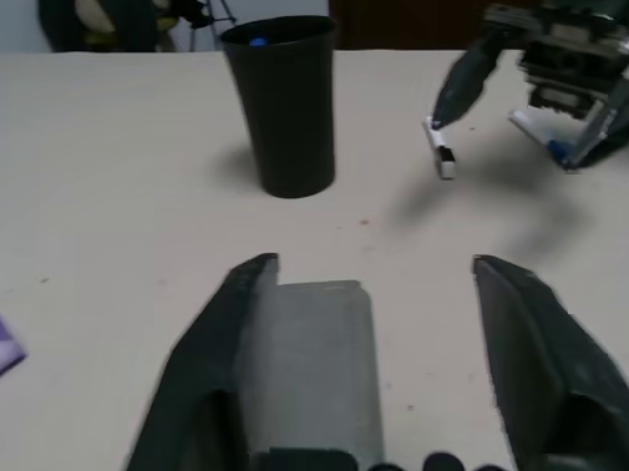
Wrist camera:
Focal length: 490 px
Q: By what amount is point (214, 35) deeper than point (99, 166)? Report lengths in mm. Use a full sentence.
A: Along the optical axis, point (214, 35) lies beyond point (99, 166) by 1876 mm.
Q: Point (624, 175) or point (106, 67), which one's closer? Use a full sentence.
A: Of the two, point (106, 67) and point (624, 175), the one nearest the camera is point (624, 175).
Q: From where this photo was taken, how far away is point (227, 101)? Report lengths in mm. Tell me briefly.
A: Point (227, 101) sits 562 mm from the camera.
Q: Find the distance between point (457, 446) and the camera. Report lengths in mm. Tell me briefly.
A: The depth of point (457, 446) is 196 mm.
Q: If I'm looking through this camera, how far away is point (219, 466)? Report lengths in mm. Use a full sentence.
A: The estimated depth of point (219, 466) from the camera is 77 mm.
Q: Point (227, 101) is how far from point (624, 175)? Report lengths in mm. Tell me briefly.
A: The Euclidean distance from point (624, 175) to point (227, 101) measures 407 mm.
